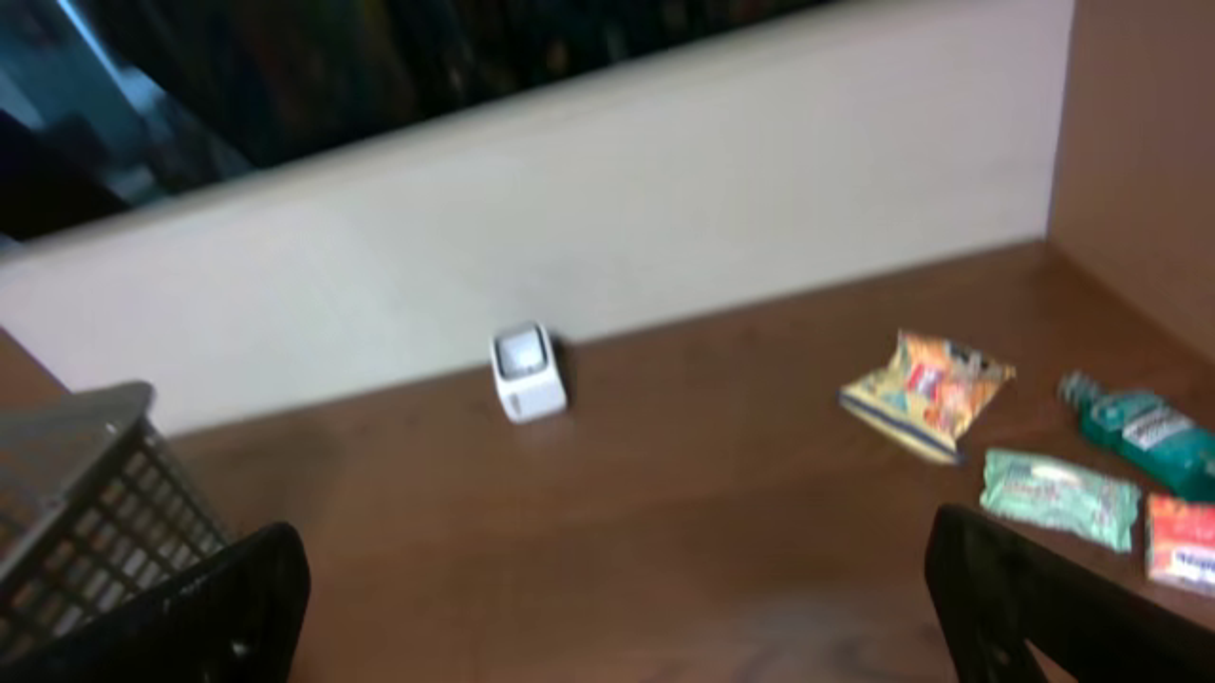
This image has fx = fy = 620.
Would cropping away the right half of this picture keep the teal packet seen at (x=1045, y=492) in view? no
If a tool sweeps the teal packet seen at (x=1045, y=492) rightward in the camera image, does the teal packet seen at (x=1045, y=492) get closer to the white barcode scanner? no
Using top-left origin pixel coordinates, which of the teal packet seen at (x=1045, y=492) or the white barcode scanner has the minimum vertical coordinate? the white barcode scanner
Sliding a ruler held flat across the picture from its bottom edge upward, which of the white barcode scanner or the teal packet seen at (x=1045, y=492) does the ruler reach first? the teal packet
